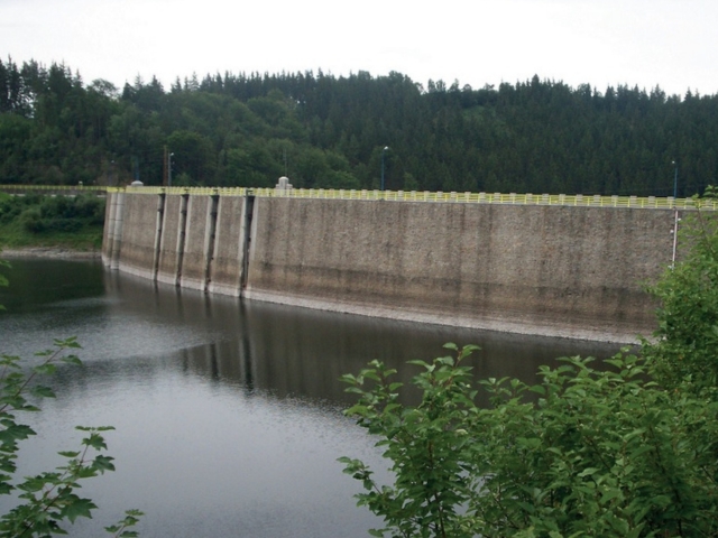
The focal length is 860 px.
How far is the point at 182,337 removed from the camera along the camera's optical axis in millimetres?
41224

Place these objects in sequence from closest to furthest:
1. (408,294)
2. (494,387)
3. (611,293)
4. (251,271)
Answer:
(494,387) < (611,293) < (408,294) < (251,271)

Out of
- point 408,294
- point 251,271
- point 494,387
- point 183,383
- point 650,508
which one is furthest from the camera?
point 251,271

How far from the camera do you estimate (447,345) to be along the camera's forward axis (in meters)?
8.94

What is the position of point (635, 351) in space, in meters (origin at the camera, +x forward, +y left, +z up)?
(35.24, -11.39, -3.40)

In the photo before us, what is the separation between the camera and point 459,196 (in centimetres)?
4606

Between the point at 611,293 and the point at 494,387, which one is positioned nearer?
the point at 494,387

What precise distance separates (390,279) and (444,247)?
12.3 ft

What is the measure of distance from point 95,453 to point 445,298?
24801mm

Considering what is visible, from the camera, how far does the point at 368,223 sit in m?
48.9

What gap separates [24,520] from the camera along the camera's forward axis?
26.7ft

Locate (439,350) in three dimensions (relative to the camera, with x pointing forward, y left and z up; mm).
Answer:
(35935, -3367, -3414)

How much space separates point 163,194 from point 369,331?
3436 centimetres

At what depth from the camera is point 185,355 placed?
37067 millimetres

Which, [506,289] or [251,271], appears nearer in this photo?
[506,289]

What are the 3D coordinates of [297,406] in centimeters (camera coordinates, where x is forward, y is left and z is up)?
(2891, 206, -464)

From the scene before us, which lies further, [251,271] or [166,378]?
[251,271]

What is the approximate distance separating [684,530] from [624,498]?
3.66 feet

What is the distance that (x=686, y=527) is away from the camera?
8.02 metres

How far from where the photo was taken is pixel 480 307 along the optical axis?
139ft

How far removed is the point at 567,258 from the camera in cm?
4002

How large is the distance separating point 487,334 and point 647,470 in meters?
32.1

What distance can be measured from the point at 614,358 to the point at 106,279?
60534 mm
